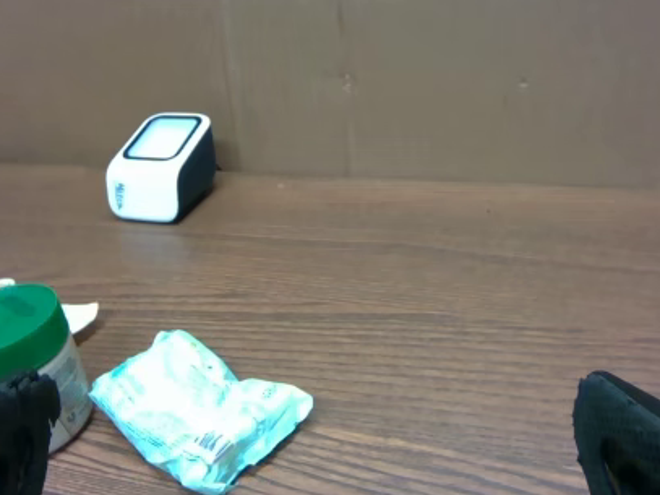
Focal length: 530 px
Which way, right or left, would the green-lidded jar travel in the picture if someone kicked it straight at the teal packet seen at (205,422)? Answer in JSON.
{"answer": "right"}

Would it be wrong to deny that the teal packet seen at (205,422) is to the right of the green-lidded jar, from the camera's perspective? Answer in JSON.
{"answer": "yes"}

